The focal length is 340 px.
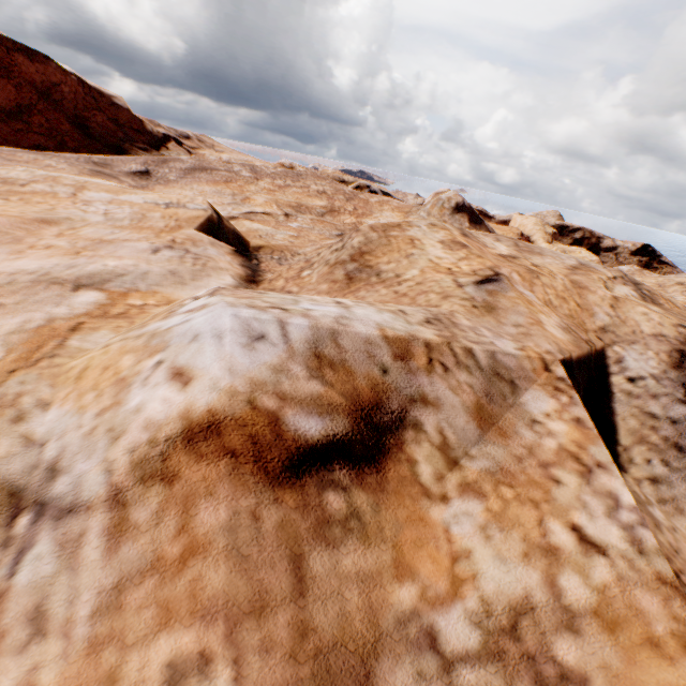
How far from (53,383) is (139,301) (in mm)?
2142

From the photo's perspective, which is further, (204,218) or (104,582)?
(204,218)

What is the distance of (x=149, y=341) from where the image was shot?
3273mm

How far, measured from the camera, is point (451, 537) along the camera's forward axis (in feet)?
9.08

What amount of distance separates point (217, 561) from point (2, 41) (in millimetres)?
35207

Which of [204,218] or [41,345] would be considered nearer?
[41,345]

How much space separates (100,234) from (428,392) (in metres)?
7.27

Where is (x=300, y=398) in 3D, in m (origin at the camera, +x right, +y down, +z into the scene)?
(-0.36, 0.48, 2.95)

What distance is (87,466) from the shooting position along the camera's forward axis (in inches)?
101

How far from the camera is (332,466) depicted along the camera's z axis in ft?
8.89

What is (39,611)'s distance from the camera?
81.2 inches

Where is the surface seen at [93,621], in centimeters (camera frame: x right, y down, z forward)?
(-144, 161, 199)

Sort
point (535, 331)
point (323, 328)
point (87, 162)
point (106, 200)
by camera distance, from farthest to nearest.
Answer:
point (87, 162) → point (106, 200) → point (535, 331) → point (323, 328)

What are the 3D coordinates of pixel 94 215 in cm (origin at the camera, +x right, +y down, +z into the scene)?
(-562, -288, 777)

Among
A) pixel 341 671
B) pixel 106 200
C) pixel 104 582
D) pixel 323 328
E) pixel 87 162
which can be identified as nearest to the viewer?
pixel 341 671

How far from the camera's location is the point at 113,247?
655 cm

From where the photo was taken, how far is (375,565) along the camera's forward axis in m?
2.40

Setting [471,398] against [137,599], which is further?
[471,398]

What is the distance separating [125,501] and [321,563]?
1.39m

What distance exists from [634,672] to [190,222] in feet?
33.0

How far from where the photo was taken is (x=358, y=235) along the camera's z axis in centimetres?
740

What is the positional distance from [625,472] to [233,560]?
5.34m

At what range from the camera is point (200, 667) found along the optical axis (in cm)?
178
